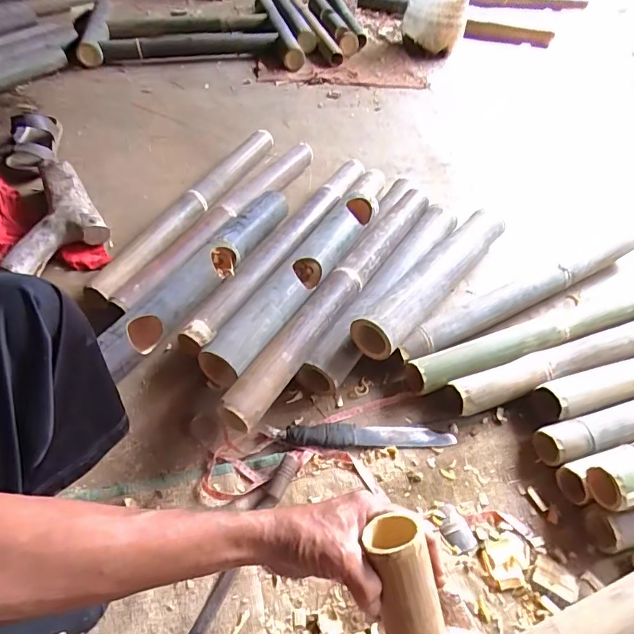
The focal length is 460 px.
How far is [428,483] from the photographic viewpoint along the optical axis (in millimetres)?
651

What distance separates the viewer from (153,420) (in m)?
0.698

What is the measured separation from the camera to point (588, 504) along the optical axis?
0.604 meters

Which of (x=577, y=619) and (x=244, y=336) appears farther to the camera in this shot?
(x=244, y=336)

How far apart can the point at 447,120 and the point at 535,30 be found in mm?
568

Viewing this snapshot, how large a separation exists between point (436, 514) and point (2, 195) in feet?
3.676

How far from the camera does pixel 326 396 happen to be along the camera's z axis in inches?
29.03

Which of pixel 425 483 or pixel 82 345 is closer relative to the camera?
pixel 82 345

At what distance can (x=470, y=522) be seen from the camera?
614mm

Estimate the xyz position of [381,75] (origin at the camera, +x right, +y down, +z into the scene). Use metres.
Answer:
(0.182, -0.685, 1.301)

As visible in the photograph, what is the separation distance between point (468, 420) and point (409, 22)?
1149mm

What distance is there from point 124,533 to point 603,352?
733 millimetres

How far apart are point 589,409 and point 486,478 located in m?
0.193

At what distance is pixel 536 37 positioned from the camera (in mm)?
1500

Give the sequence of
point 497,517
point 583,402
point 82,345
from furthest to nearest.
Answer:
point 583,402, point 497,517, point 82,345

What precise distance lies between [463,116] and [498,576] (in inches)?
45.53

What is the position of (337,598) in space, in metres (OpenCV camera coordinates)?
(0.025, 0.341, 0.555)

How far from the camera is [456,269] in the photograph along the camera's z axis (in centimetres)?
80.7

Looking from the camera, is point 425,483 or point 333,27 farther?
point 333,27

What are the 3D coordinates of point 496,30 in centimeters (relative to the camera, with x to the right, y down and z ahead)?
(55.6, -88.9, 142.3)

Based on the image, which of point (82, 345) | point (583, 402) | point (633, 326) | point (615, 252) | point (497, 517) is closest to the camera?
point (82, 345)

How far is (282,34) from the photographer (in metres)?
1.141

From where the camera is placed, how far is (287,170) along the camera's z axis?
3.375 ft
